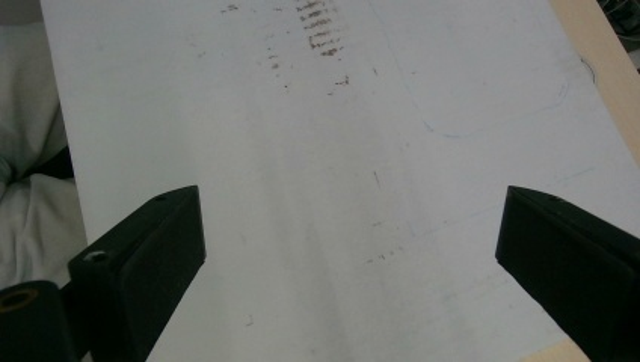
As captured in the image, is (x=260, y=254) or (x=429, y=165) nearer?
(x=260, y=254)

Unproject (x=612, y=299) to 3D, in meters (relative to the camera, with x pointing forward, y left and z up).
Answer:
(0.062, -0.055, -0.023)

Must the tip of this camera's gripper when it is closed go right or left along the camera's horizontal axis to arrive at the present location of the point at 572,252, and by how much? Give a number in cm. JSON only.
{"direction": "right", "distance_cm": 4.6}

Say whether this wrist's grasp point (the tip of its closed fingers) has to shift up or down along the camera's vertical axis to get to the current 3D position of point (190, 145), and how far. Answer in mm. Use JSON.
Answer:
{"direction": "up", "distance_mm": 36}

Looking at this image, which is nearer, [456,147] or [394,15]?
[456,147]

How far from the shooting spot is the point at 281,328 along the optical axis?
252 mm

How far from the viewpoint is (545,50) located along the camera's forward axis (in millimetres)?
348

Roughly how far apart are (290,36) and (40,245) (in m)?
0.346

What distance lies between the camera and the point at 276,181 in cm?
27.9

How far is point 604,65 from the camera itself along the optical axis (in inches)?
14.97

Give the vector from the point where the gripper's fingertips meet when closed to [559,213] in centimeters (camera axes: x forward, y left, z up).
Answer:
(-3.7, -4.7, -0.1)

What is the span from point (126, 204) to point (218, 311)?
11.2 centimetres

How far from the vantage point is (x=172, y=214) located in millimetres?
78

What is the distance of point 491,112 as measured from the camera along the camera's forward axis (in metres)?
0.321

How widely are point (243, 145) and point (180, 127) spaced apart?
5.6cm

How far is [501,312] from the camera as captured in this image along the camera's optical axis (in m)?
0.274

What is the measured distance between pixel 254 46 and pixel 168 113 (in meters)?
0.101

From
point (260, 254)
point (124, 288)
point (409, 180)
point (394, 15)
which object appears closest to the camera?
point (124, 288)

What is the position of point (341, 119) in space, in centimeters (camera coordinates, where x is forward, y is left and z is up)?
(30.0, -2.0, 5.5)

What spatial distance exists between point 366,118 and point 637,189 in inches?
10.89

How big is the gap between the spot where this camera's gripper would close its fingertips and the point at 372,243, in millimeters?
173

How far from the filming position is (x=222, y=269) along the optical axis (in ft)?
0.845

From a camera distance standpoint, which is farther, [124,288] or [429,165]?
[429,165]

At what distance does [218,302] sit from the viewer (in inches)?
9.90

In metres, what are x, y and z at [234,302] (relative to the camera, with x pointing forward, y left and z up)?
(0.253, 0.065, -0.094)

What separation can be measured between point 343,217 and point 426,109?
5.27 inches

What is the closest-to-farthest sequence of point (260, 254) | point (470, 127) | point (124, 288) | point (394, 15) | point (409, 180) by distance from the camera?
point (124, 288)
point (260, 254)
point (409, 180)
point (470, 127)
point (394, 15)
